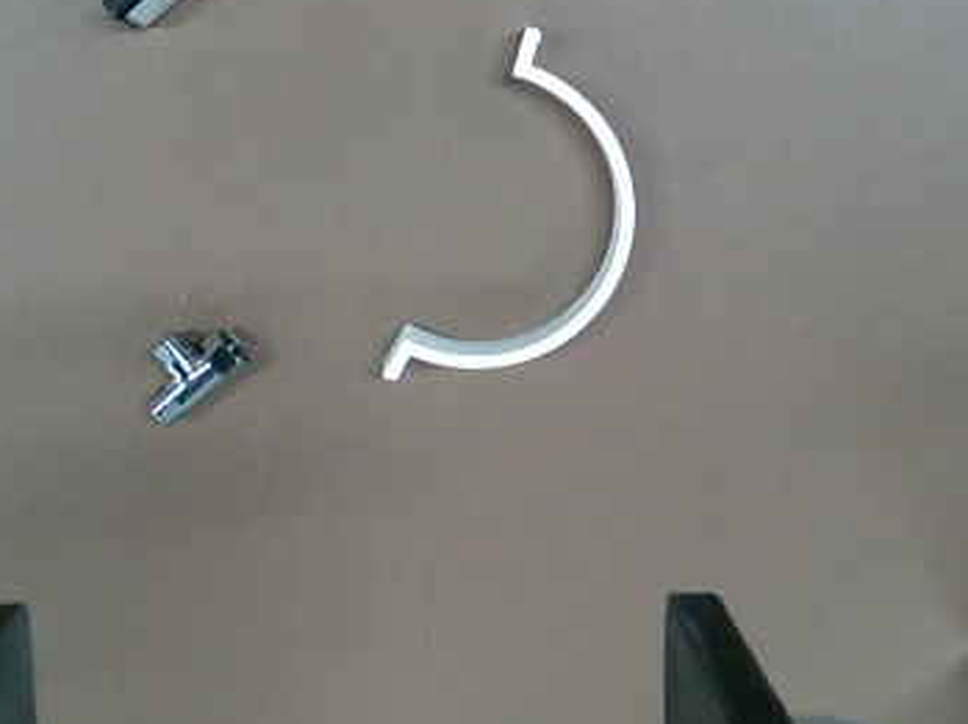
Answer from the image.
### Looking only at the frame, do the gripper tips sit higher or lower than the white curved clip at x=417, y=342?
The gripper tips are lower in the frame.

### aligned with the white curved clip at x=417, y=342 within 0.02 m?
Nope

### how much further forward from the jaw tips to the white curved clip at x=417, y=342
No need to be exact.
Estimated 0.39 m.

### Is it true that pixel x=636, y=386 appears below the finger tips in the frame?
Nope.

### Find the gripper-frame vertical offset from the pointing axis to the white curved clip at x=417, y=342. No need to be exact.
The gripper should go 0.04 m down.

